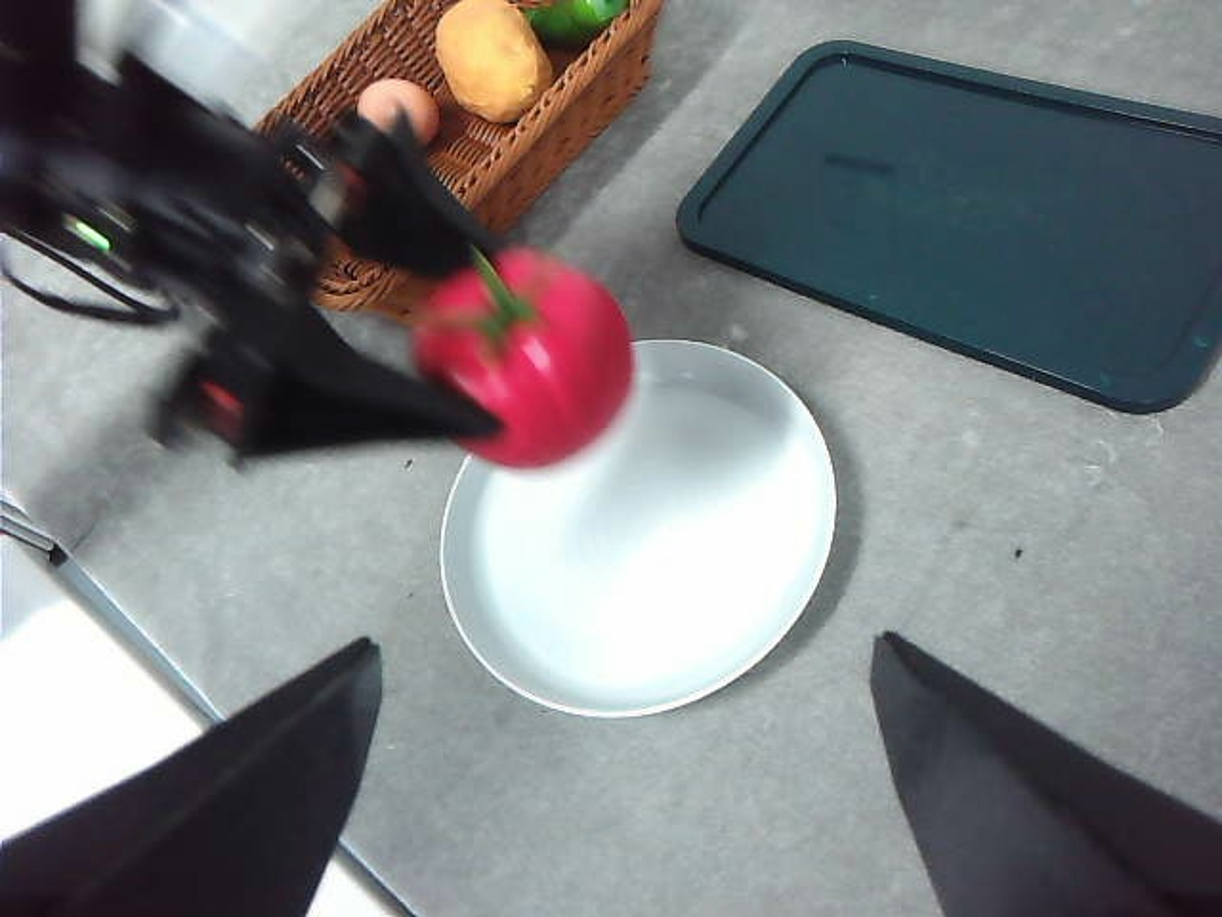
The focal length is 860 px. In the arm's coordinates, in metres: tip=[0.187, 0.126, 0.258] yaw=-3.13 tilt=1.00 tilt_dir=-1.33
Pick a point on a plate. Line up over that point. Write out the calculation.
Plate: at (650, 554)
Where the gripper would land: (838, 887)
Error right in the picture ≈ -0.064 m
Error up in the picture ≈ 0.136 m
Picture right, in the arm's axes = (cos(yaw), sin(yaw)) = (cos(-3.13), sin(-3.13)) = (-1.000, -0.012)
Picture up, in the arm's axes = (-sin(yaw), cos(yaw)) = (0.012, -1.000)
Move = error right × picture right + error up × picture up = -0.064 × (-1.000, -0.012) + 0.136 × (0.012, -1.000) = (0.066, -0.135) m
New position = tip + move = (0.187, 0.126) + (0.066, -0.135) = (0.253, -0.009) m
Distance to move = √(0.066² + (-0.135)²) = 0.150 m
Lined up before the move (within 0.02 m)? 0.150 ≥ 0.02, so no
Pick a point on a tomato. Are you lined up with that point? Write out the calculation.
Tomato: at (535, 363)
Where the gripper would land: (838, 887)
Error right in the picture ≈ -0.054 m
Error up in the picture ≈ 0.124 m
Picture right, in the arm's axes = (cos(yaw), sin(yaw)) = (cos(-3.13), sin(-3.13)) = (-1.000, -0.012)
Picture up, in the arm's axes = (-sin(yaw), cos(yaw)) = (0.012, -1.000)
Move = error right × picture right + error up × picture up = -0.054 × (-1.000, -0.012) + 0.124 × (0.012, -1.000) = (0.055, -0.123) m
New position = tip + move = (0.187, 0.126) + (0.055, -0.123) = (0.242, 0.003) m
Distance to move = √(0.055² + (-0.123)²) = 0.135 m
Lined up (within 0.02 m)? 0.135 ≥ 0.02, so no
